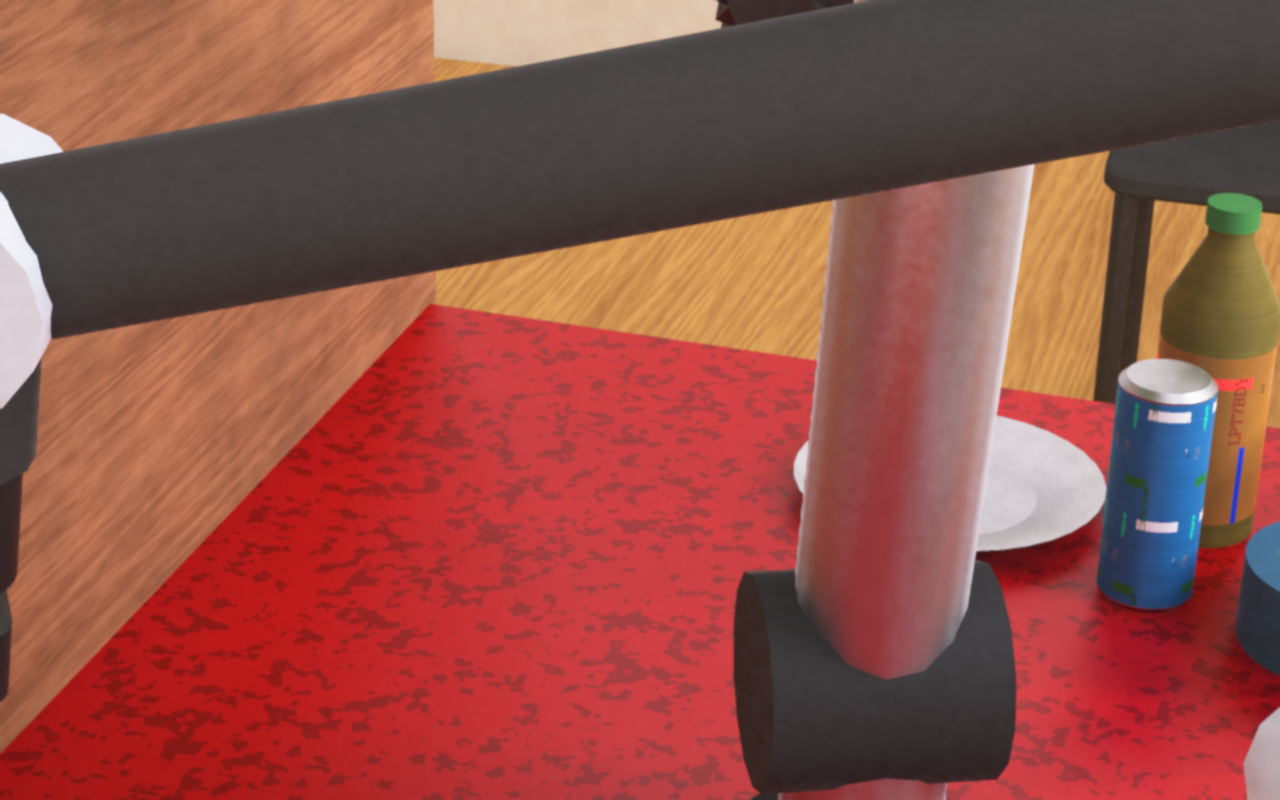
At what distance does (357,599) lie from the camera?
1519mm

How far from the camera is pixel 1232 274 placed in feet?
5.040

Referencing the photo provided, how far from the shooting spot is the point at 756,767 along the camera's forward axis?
47.62 inches

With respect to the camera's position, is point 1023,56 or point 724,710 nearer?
point 1023,56

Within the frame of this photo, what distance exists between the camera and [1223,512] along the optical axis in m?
1.587

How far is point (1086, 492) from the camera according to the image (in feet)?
5.335

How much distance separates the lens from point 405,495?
1.632 m

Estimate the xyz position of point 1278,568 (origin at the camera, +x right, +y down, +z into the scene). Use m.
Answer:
(0.341, 0.090, 1.476)

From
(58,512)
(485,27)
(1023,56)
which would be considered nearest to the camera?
(1023,56)

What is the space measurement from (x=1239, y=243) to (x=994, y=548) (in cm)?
21.8

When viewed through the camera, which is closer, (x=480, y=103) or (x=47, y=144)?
(x=480, y=103)

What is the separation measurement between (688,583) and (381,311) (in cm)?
35.9

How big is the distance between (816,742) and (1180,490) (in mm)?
399

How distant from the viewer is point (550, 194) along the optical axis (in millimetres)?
882

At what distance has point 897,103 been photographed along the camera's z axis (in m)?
0.864

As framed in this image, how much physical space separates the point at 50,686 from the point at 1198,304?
0.658 meters

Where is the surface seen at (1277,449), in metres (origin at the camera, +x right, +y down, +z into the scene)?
(0.396, 0.031, 1.715)
